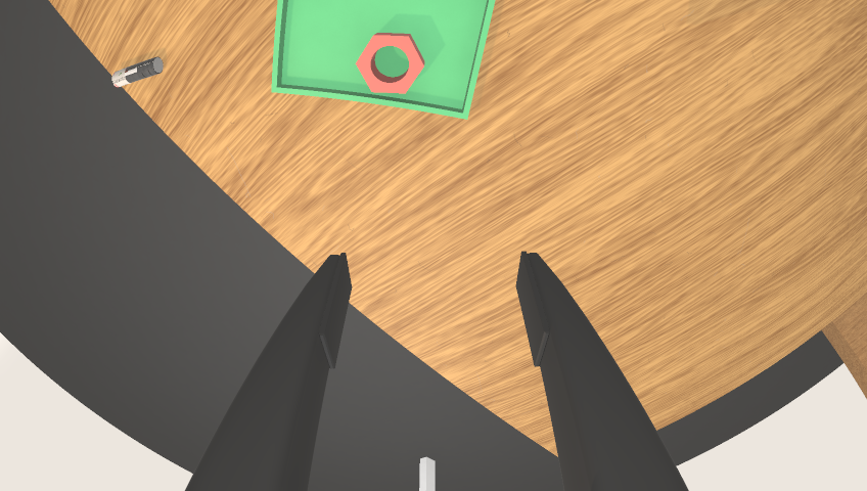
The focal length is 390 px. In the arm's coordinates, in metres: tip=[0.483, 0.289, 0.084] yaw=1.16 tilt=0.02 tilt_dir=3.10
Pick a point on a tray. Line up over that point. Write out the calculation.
Tray: pixel (346, 29)
Going straight down, the gripper lands at: (433, 126)
Offset right in the image ~ -0.059 m
Offset up in the image ~ 0.076 m
Image right, in the arm's axes = (cos(yaw), sin(yaw)) = (cos(1.16), sin(1.16)) = (0.399, 0.917)
Image up, in the arm's axes = (-sin(yaw), cos(yaw)) = (-0.917, 0.399)
Move = offset right * image right + offset up * image up = -0.059 * (0.399, 0.917) + 0.076 * (-0.917, 0.399) = (-0.093, -0.024) m
Target = tip + move = (0.483, 0.289) + (-0.093, -0.024) = (0.390, 0.265) m
Distance to move = sqrt((-0.093)**2 + (-0.024)**2) = 0.096 m
Lined up already (within 0.02 m)? 0.096 >= 0.02, so no
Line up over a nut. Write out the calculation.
Nut: pixel (385, 81)
Going straight down, the gripper lands at: (433, 126)
Offset right in the image ~ -0.031 m
Offset up in the image ~ 0.040 m
Image right, in the arm's axes = (cos(yaw), sin(yaw)) = (cos(1.16), sin(1.16)) = (0.399, 0.917)
Image up, in the arm's axes = (-sin(yaw), cos(yaw)) = (-0.917, 0.399)
Move = offset right * image right + offset up * image up = -0.031 * (0.399, 0.917) + 0.040 * (-0.917, 0.399) = (-0.049, -0.012) m
Target = tip + move = (0.483, 0.289) + (-0.049, -0.012) = (0.434, 0.277) m
Distance to move = sqrt((-0.049)**2 + (-0.012)**2) = 0.050 m
Lined up already (within 0.02 m)? 0.050 >= 0.02, so no
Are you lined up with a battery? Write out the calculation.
Battery: pixel (138, 72)
Going straight down, the gripper lands at: (433, 126)
Offset right in the image ~ -0.232 m
Offset up in the image ~ 0.072 m
Image right, in the arm's axes = (cos(yaw), sin(yaw)) = (cos(1.16), sin(1.16)) = (0.399, 0.917)
Image up, in the arm's axes = (-sin(yaw), cos(yaw)) = (-0.917, 0.399)
Move = offset right * image right + offset up * image up = -0.232 * (0.399, 0.917) + 0.072 * (-0.917, 0.399) = (-0.159, -0.184) m
Target = tip + move = (0.483, 0.289) + (-0.159, -0.184) = (0.324, 0.105) m
Distance to move = sqrt((-0.159)**2 + (-0.184)**2) = 0.243 m
Lined up (within 0.02 m)? 0.243 >= 0.02, so no
